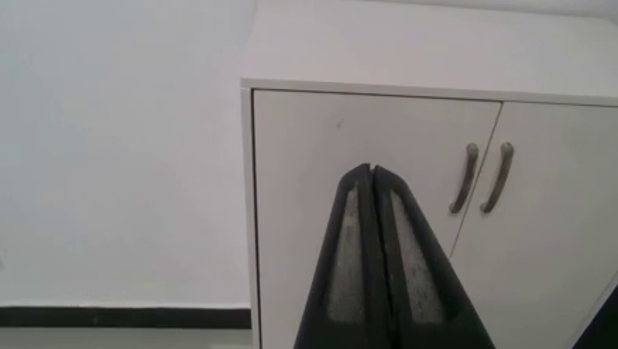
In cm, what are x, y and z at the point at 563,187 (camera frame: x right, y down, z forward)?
(26.0, 1.3, 45.8)

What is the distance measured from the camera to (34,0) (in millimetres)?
594

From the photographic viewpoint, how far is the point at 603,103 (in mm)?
403

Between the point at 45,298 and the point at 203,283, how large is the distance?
1.009ft

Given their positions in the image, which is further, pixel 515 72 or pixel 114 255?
pixel 114 255

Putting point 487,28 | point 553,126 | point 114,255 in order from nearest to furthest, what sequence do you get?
point 553,126, point 487,28, point 114,255

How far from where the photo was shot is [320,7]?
55.0 cm

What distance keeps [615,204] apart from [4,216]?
2.909 ft

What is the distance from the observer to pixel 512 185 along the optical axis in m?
0.455

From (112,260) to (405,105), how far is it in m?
0.666

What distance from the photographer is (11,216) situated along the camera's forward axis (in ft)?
2.587

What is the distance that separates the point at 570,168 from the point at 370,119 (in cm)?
21.4

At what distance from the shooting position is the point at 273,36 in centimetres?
46.4

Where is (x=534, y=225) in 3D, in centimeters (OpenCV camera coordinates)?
(24.5, 5.5, 48.8)

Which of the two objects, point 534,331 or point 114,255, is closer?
point 534,331

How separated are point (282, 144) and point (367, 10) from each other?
0.232 meters

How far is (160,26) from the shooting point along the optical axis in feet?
2.008

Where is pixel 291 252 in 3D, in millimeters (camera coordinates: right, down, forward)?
(-18, 83, 491)

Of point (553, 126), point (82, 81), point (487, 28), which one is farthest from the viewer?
point (82, 81)

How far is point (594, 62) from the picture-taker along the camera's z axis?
0.465 meters

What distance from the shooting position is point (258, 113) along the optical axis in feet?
1.287

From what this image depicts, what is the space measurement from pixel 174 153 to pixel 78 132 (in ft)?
0.447

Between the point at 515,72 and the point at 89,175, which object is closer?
the point at 515,72
